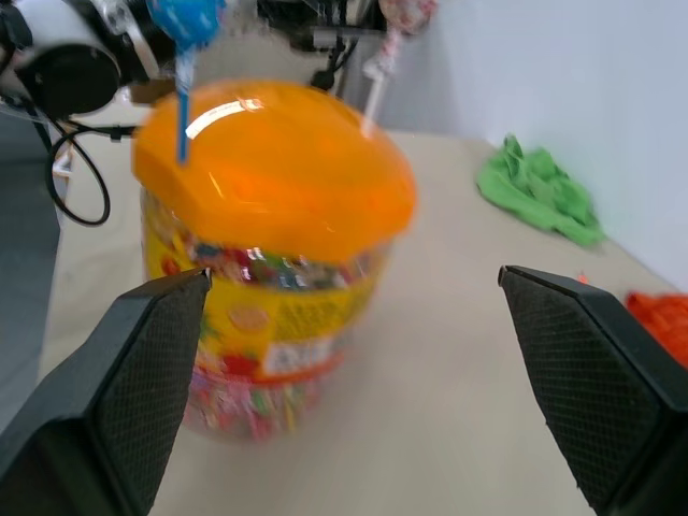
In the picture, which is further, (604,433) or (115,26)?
(115,26)

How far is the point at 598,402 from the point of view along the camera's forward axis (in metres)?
0.067

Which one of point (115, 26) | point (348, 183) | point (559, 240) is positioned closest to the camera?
point (348, 183)

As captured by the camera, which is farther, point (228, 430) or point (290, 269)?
point (228, 430)

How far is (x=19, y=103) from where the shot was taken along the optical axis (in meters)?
0.270

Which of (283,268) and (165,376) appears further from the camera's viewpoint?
(283,268)

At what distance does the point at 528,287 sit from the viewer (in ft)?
0.297

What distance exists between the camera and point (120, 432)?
6.0 centimetres

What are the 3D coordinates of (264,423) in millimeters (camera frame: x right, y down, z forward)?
(-48, 112, 282)

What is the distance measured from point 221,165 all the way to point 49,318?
0.258 metres

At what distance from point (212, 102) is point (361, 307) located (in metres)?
0.132

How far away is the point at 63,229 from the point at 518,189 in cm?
64.2

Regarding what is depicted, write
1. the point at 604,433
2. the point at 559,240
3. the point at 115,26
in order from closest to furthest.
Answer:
1. the point at 604,433
2. the point at 115,26
3. the point at 559,240

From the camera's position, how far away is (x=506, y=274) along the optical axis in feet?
0.332

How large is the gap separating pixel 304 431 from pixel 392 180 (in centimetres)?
20.5

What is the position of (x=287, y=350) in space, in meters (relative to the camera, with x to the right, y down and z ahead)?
(-0.026, 0.051, 0.226)

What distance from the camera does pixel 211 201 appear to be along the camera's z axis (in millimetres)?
168

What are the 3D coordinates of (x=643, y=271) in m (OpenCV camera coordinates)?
(0.473, 0.025, 0.642)

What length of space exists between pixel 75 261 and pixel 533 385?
41.0 cm

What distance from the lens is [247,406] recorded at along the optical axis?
0.860 ft

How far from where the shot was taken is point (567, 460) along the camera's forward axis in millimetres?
76

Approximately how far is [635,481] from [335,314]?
0.542ft

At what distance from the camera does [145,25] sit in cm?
28.0
